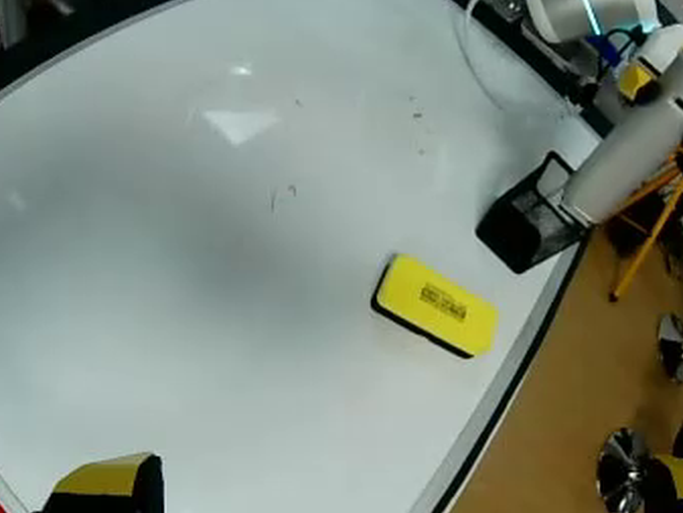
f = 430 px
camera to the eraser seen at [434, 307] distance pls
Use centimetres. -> 36.3 cm
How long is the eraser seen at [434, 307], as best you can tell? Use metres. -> 0.117 m
